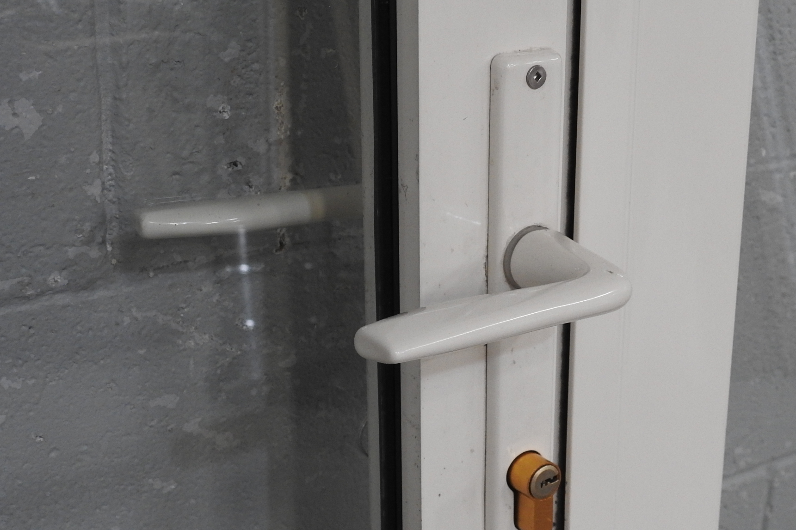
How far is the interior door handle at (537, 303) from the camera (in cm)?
51.2
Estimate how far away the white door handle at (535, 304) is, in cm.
51.2
